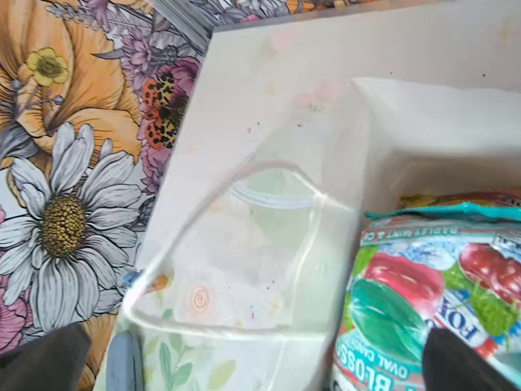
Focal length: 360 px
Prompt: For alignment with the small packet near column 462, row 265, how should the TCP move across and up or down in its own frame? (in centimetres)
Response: right: 10.5, then down: 3.8

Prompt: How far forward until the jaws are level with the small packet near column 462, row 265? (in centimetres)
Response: 6.6

